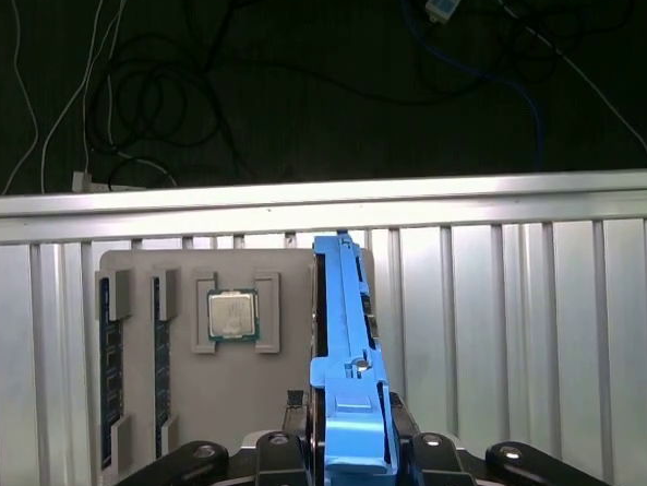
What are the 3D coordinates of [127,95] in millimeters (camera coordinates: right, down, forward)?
(-543, -407, 1181)

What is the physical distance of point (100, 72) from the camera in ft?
3.88

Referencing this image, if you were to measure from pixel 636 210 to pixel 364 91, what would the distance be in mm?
945

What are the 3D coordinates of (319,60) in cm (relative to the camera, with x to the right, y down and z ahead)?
(-1.2, -50.1, 118.3)

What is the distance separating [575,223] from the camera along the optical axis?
0.34m

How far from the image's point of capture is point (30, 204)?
330 millimetres

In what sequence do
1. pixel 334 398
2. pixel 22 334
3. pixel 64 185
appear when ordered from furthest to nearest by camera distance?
pixel 64 185 → pixel 22 334 → pixel 334 398

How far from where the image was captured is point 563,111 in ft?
3.90

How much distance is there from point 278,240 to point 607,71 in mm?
1274

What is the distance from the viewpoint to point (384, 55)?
1.19 m

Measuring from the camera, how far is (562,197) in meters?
0.33

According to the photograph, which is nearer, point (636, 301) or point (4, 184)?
point (636, 301)

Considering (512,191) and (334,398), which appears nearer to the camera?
(334,398)

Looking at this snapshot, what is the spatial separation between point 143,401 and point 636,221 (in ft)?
1.33

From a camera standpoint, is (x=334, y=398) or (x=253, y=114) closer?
(x=334, y=398)

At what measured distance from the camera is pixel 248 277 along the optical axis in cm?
32.1

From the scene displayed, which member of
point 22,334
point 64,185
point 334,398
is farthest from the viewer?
point 64,185

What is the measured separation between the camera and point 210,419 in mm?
323

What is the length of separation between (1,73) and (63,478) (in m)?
1.28

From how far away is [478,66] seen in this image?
118.6 centimetres

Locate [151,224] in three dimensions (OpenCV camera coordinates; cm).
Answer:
(-13.3, -1.4, 33.2)

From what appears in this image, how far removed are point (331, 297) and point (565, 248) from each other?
0.24 metres

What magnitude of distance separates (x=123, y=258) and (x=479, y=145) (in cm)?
107.8
